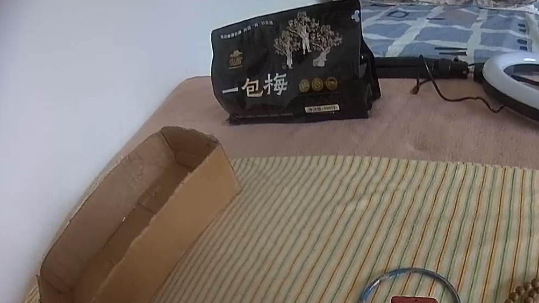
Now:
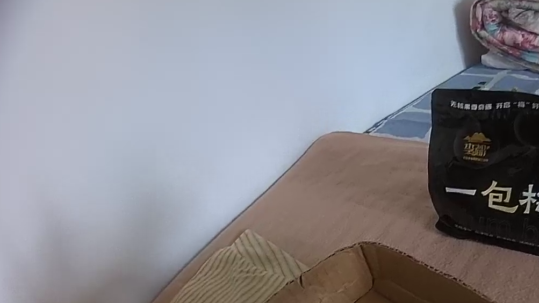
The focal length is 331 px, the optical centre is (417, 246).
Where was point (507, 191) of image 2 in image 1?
[256, 83]
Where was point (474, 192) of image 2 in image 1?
[237, 89]
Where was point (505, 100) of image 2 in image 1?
[248, 25]
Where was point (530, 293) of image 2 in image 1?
[267, 144]
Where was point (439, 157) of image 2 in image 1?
[217, 73]
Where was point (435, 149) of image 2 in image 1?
[215, 69]
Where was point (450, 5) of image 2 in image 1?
out of view
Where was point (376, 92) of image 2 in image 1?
hidden
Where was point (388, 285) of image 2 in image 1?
[180, 154]
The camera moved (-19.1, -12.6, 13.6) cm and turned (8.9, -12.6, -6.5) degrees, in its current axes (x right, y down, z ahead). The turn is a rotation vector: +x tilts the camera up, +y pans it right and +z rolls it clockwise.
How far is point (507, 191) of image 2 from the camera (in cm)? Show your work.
Same point in image 1: (256, 83)
Lens distortion: too large to triangulate
Depth by eye ≈ 30.3 cm
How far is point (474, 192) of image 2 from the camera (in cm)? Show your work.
Same point in image 1: (237, 89)
Lens distortion: too large to triangulate
Depth by eye ≈ 31.3 cm
